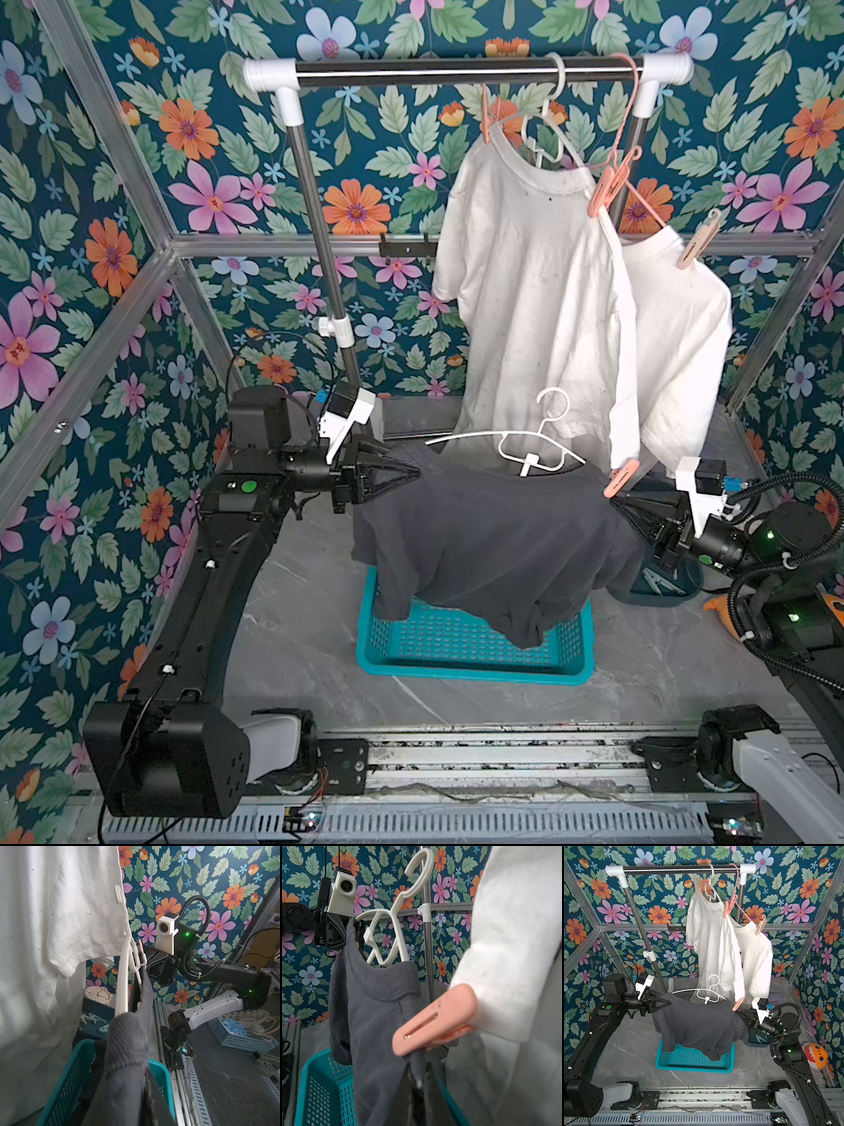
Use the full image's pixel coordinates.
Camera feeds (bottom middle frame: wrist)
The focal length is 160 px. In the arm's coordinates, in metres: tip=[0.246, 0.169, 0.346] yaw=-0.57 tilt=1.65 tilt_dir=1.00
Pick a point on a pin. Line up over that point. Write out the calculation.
Pin: pixel (435, 1019)
Spot straight below the gripper: (415, 1072)
Offset right in the image ≈ 0.012 m
Offset up in the image ≈ -0.008 m, after correcting for the viewing angle (in raw pixels, the point is above the landing spot)
Image right, in the arm's axes = (cos(yaw), sin(yaw)) = (cos(-0.57), sin(-0.57)) = (0.842, -0.540)
Image up, in the arm's axes = (-sin(yaw), cos(yaw)) = (0.540, 0.842)
Move = offset right × image right + offset up × image up = 0.012 × (0.842, -0.540) + (-0.008) × (0.540, 0.842) = (0.006, -0.013) m
Target = tip + move = (0.246, 0.169) + (0.006, -0.013) = (0.252, 0.156) m
Length of the move = √(0.006² + (-0.013)²) = 0.014 m
Lined up already (within 0.02 m)? 0.014 < 0.02, so yes
